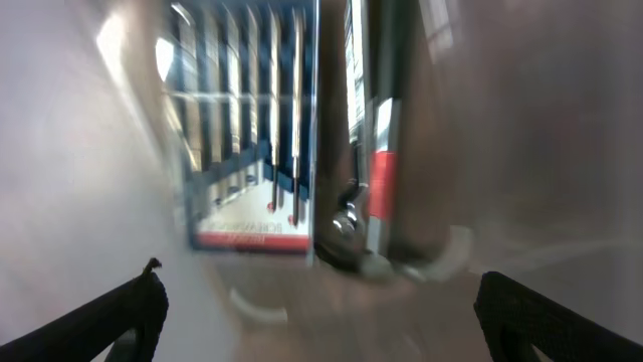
In this image, which is closer: the spot at pixel (460,307) or the spot at pixel (128,302)?
The spot at pixel (128,302).

What's the distance from my viewpoint to the spot at pixel (633,196) in centimeters?
Roughly 19.3cm.

I want to know how far the spot at pixel (416,107) is from the camera. Answer in centimeters.
Roughly 17.6cm.

What's the camera's distance to the spot at pixel (618,134) in centimeters?
Roughly 18.2cm.

